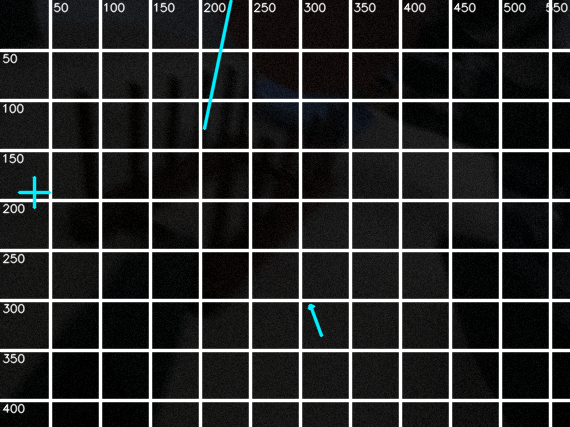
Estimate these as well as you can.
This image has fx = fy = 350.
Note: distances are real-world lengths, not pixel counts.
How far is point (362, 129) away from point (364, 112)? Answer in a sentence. I'd say 3.1 inches.
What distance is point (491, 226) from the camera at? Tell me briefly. Maybe 15.8 inches.
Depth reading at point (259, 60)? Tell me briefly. Looks like 11.9 inches.
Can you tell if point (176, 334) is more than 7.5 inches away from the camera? No
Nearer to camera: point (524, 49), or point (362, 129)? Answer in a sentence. Point (524, 49) is the nearer one.
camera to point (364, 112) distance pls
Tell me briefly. About 22.6 inches.
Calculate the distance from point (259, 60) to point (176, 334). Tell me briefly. Close to 10.6 inches.
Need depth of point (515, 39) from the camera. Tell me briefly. Around 11.4 inches.
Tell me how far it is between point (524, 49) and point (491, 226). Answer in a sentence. My estimate is 7.4 inches.
